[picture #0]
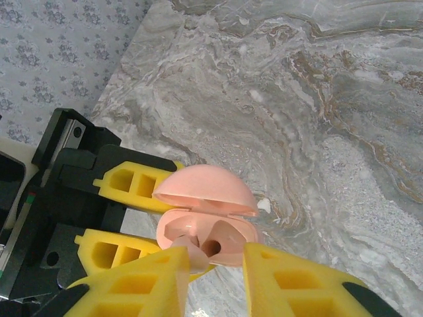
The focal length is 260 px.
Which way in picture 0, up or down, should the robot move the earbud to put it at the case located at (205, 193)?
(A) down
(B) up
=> (B)
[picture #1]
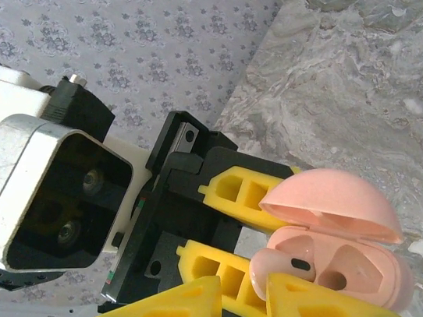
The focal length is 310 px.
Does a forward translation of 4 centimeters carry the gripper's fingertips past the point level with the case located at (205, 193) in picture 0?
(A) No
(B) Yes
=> (B)
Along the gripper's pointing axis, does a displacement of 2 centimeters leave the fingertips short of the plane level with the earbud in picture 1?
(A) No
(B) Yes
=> (A)
